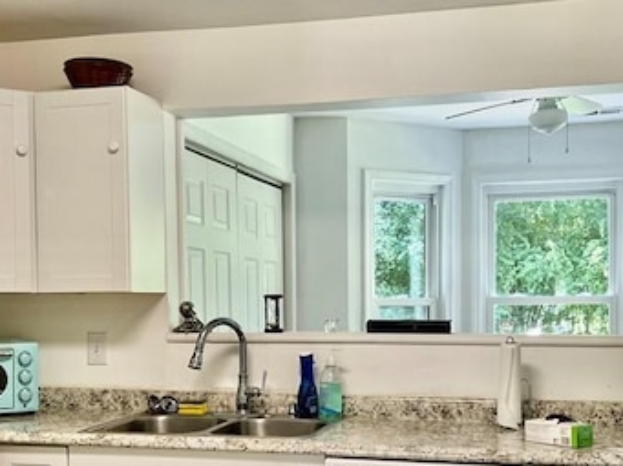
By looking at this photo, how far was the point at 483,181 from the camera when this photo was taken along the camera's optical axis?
17.0 feet

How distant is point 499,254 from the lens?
5.22 meters

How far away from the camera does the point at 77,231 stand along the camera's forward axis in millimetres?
2871

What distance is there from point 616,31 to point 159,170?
1744mm

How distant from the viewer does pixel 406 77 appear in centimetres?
288

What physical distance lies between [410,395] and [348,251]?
1864mm

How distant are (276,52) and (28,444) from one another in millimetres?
1677

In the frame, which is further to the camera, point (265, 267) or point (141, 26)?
point (265, 267)

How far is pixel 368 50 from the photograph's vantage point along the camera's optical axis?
9.63 ft

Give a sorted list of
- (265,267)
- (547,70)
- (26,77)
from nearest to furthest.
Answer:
1. (547,70)
2. (26,77)
3. (265,267)

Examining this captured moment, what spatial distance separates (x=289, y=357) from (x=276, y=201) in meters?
1.82

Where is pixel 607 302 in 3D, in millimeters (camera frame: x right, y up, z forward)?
(1953, -459, 4996)

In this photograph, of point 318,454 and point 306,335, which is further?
point 306,335

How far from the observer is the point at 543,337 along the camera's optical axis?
2.75 m

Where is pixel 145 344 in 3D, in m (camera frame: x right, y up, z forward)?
(-0.67, -0.45, 3.10)

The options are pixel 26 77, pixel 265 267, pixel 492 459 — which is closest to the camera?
pixel 492 459

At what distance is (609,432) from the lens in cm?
250

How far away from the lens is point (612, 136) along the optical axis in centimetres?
496

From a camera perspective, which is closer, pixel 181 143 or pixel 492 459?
pixel 492 459

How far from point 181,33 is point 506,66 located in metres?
1.26

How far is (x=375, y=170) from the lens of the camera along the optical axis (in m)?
4.79

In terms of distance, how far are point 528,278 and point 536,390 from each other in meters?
2.54

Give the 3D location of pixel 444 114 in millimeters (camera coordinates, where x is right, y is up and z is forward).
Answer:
(812, 713, 4738)
